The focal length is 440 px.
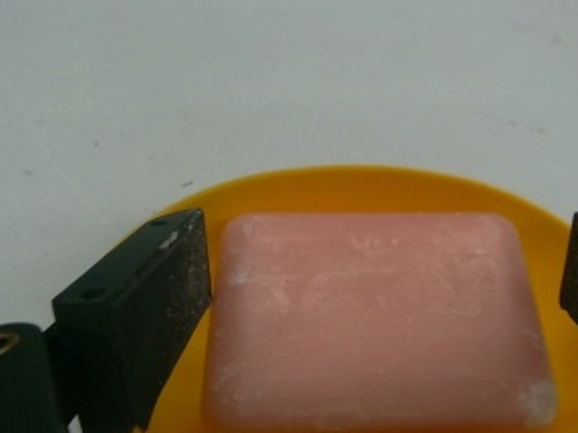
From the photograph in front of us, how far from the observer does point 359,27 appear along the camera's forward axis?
8.90 inches

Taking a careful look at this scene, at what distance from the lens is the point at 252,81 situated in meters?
0.208

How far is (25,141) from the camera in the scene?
19.3 centimetres

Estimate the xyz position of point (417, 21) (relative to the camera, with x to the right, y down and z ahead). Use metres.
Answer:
(0.070, -0.106, 0.229)

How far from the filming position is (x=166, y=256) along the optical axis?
8.0 centimetres

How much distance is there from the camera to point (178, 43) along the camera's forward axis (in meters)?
0.221

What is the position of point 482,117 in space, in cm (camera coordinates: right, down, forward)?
(9.1, -4.6, 19.5)

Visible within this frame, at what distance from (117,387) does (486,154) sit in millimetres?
170

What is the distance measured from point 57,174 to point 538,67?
230 millimetres

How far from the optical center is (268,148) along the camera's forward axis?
18.9cm

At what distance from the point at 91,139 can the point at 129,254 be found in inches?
5.19

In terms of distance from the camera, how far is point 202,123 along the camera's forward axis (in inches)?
7.69

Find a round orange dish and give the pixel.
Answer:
(369, 186)

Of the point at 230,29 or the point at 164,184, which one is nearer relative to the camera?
the point at 164,184

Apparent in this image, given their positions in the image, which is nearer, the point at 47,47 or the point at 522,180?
the point at 522,180

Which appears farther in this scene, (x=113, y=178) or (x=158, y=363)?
(x=113, y=178)

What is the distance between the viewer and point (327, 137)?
0.190m
